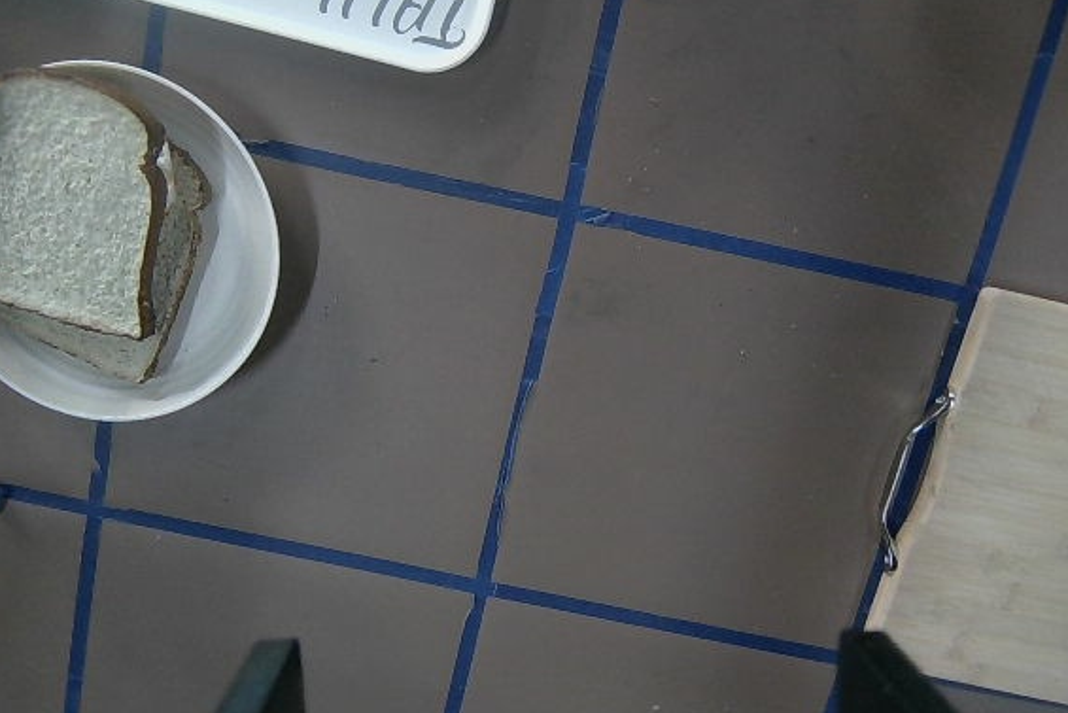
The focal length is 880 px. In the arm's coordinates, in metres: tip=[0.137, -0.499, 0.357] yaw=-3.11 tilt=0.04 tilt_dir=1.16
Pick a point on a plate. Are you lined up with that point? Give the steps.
Plate: pixel (233, 288)
Spot straight below the gripper: (531, 346)
Gap right in the picture: about -0.171 m
Gap up in the picture: about 0.039 m
Picture right, in the arm's axes = (cos(yaw), sin(yaw)) = (cos(-3.11), sin(-3.11)) = (-1.000, -0.032)
Picture up, in the arm's axes = (-sin(yaw), cos(yaw)) = (0.032, -1.000)
Move = gap right * picture right + gap up * picture up = -0.171 * (-1.000, -0.032) + 0.039 * (0.032, -1.000) = (0.172, -0.034) m
Goal = tip + move = (0.137, -0.499) + (0.172, -0.034) = (0.309, -0.533) m
Length of the move = sqrt(0.172^2 + (-0.034)^2) = 0.175 m
Lined up (within 0.02 m)? 0.175 >= 0.02, so no
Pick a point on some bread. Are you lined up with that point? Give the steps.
Bread: pixel (65, 186)
Spot straight below the gripper: (531, 346)
Gap right in the picture: about -0.241 m
Gap up in the picture: about 0.098 m
Picture right, in the arm's axes = (cos(yaw), sin(yaw)) = (cos(-3.11), sin(-3.11)) = (-1.000, -0.032)
Picture up, in the arm's axes = (-sin(yaw), cos(yaw)) = (0.032, -1.000)
Move = gap right * picture right + gap up * picture up = -0.241 * (-1.000, -0.032) + 0.098 * (0.032, -1.000) = (0.244, -0.090) m
Goal = tip + move = (0.137, -0.499) + (0.244, -0.090) = (0.381, -0.589) m
Length of the move = sqrt(0.244^2 + (-0.090)^2) = 0.260 m
Lined up (within 0.02 m)? 0.260 >= 0.02, so no
